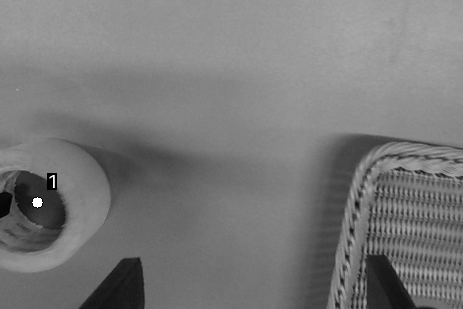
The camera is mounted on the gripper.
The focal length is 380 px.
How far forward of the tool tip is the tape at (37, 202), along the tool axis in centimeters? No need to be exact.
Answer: 17
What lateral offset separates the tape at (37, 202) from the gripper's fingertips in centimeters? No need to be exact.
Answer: left: 21
